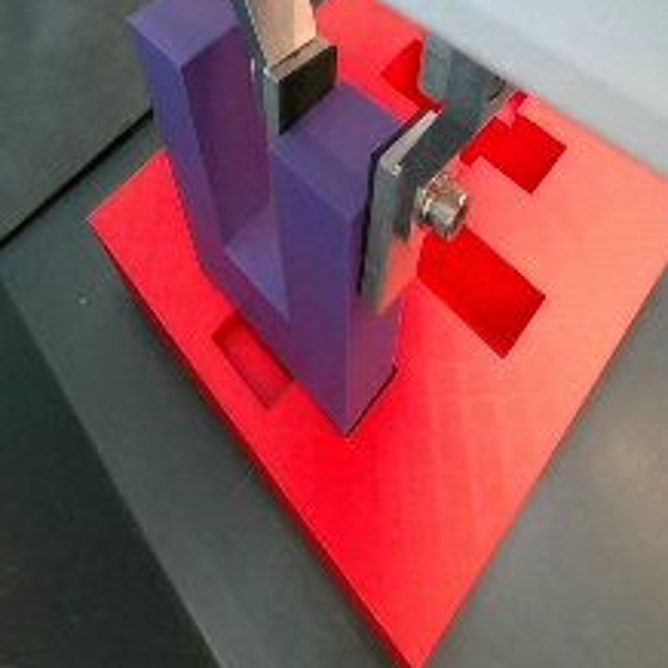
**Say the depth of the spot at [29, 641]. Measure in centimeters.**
14.8 centimeters

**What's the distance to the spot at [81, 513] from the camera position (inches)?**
8.5 inches

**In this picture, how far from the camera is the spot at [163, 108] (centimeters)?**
17.4 centimeters

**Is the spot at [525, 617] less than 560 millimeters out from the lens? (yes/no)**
yes

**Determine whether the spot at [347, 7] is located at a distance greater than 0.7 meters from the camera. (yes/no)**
no

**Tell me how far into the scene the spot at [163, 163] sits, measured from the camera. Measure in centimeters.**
26.5 centimeters

